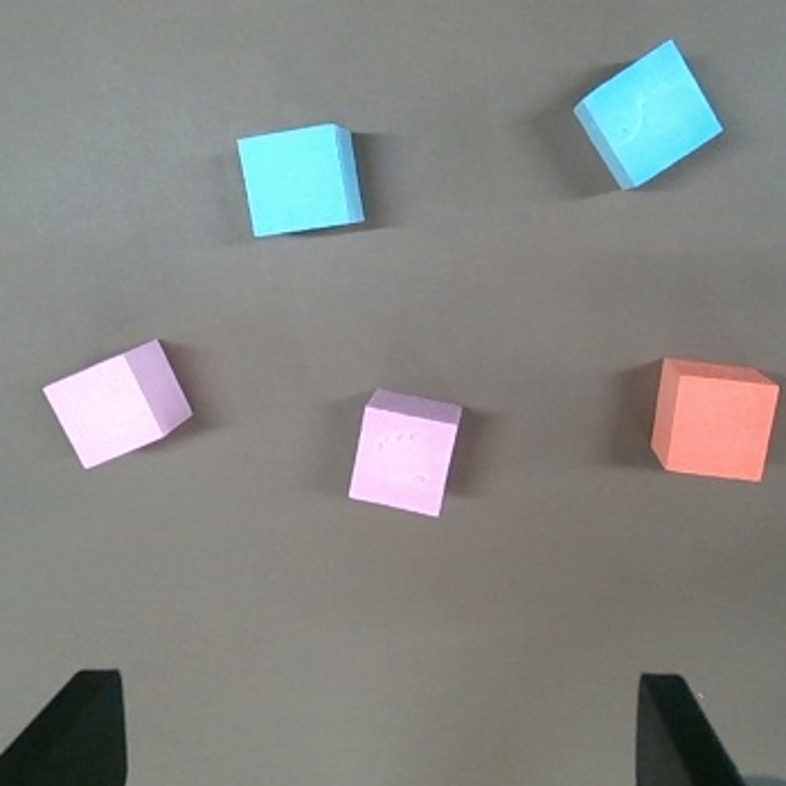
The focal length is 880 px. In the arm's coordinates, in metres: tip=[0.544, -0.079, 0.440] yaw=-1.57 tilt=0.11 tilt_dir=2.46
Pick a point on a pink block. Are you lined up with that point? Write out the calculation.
Pink block: pixel (120, 406)
Going straight down, the gripper lands at: (465, 373)
Gap right in the image ≈ -0.220 m
Gap up in the image ≈ -0.012 m
Image right, in the arm's axes = (cos(yaw), sin(yaw)) = (cos(-1.57), sin(-1.57)) = (0.001, -1.000)
Image up, in the arm's axes = (-sin(yaw), cos(yaw)) = (1.000, 0.001)
Move = gap right × image right + gap up × image up = -0.220 × (0.001, -1.000) + (-0.012) × (1.000, 0.001) = (-0.012, 0.220) m
New position = tip + move = (0.544, -0.079) + (-0.012, 0.220) = (0.532, 0.141) m
Length of the move = √((-0.012)² + 0.220²) = 0.220 m
Lined up (within 0.02 m)? 0.220 ≥ 0.02, so no
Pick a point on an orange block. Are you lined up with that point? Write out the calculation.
Orange block: pixel (715, 408)
Going straight down, the gripper lands at: (465, 373)
Gap right in the image ≈ 0.156 m
Gap up in the image ≈ -0.013 m
Image right, in the arm's axes = (cos(yaw), sin(yaw)) = (cos(-1.57), sin(-1.57)) = (0.001, -1.000)
Image up, in the arm's axes = (-sin(yaw), cos(yaw)) = (1.000, 0.001)
Move = gap right × image right + gap up × image up = 0.156 × (0.001, -1.000) + (-0.013) × (1.000, 0.001) = (-0.013, -0.156) m
New position = tip + move = (0.544, -0.079) + (-0.013, -0.156) = (0.531, -0.235) m
Length of the move = √((-0.013)² + (-0.156)²) = 0.157 m
Lined up (within 0.02 m)? 0.157 ≥ 0.02, so no
